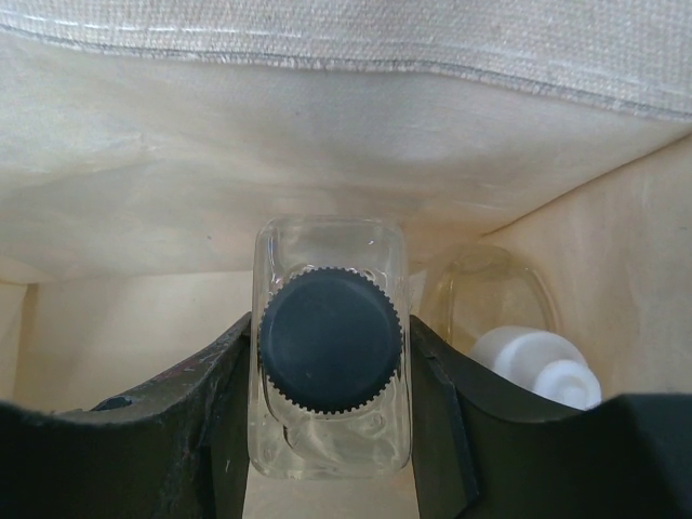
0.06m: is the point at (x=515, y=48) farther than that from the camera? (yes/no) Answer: yes
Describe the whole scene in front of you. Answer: My dark gripper fingers are holding a clear, squarish bottle with a dark round cap, seen from above. Below is the inside of a cream-coloured fabric container, with a stitched edge across the top of the view. Another clear bottle with a white top rests in the corner on the right.
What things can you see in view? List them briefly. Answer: Two clear bottles, a cream fabric container, gripper fingers
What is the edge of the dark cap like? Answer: It has small ridges all the way around, like fine teeth.
